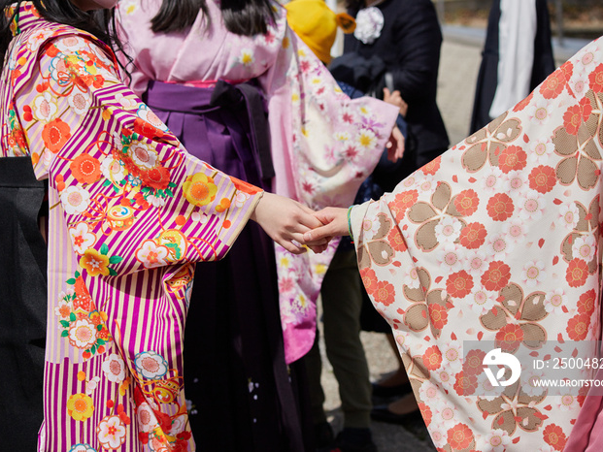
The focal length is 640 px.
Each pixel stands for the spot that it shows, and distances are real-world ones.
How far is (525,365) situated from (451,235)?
0.38 metres

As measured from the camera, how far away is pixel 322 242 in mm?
1849

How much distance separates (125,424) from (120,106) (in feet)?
2.60

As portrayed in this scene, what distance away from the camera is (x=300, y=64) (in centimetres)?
236

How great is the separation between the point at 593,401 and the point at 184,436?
3.38 feet

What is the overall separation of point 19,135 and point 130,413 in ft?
2.49

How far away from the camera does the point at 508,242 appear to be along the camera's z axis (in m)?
1.60

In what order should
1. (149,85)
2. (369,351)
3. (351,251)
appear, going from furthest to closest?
(369,351), (351,251), (149,85)

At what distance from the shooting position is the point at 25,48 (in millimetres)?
1618

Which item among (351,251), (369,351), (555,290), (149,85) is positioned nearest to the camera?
(555,290)

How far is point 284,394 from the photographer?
7.24ft

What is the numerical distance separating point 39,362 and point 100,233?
39 cm

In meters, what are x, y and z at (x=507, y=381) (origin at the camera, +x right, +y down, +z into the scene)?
(0.52, 0.39, 1.61)

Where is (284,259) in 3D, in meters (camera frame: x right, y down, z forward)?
(-0.06, 0.12, 2.24)

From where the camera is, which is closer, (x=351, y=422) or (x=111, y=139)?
(x=111, y=139)

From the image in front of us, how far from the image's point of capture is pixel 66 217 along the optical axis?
1.58m

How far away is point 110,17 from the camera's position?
6.60 feet

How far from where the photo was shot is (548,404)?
5.20 ft

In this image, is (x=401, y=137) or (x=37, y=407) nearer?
(x=37, y=407)

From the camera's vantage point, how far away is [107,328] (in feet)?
5.23

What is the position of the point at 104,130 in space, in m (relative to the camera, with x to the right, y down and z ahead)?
(-0.49, -0.24, 1.61)

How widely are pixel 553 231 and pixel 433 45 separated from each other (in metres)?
1.51

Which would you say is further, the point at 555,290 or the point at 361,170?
the point at 361,170
